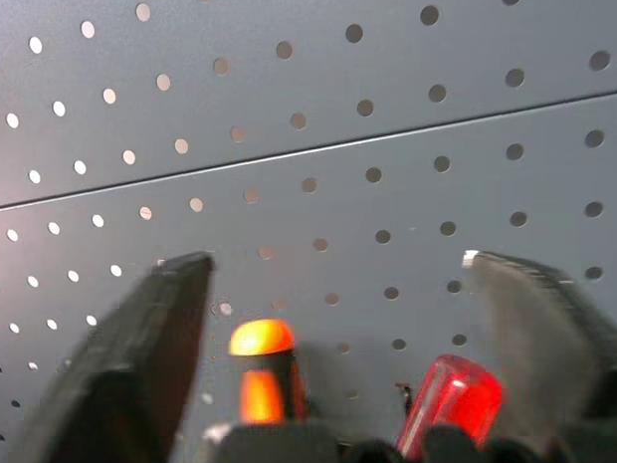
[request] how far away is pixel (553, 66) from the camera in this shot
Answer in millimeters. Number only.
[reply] 129
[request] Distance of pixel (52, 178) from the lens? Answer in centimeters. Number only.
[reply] 17.9
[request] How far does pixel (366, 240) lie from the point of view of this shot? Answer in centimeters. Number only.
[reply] 15.8
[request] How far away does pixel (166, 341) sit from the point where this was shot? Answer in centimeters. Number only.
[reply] 7.1
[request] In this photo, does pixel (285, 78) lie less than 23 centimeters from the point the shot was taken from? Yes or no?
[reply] yes
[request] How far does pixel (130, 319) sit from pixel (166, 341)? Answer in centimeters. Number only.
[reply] 0.7
